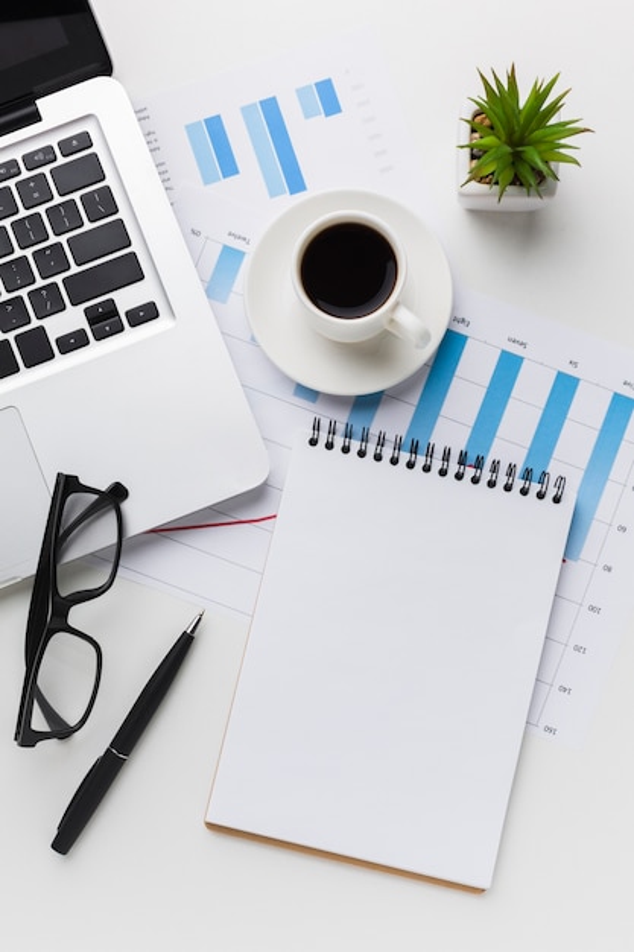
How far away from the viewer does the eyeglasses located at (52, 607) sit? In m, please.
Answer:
0.671 m or so.
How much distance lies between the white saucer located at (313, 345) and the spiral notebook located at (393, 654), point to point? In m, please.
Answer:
About 0.163 m apart.
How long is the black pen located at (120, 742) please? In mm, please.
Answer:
It comes to about 140 mm.
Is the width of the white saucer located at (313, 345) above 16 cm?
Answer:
No.
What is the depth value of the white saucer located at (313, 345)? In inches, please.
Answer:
26.9 in, roughly.
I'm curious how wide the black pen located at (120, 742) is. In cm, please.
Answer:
Just about 1.0 cm.
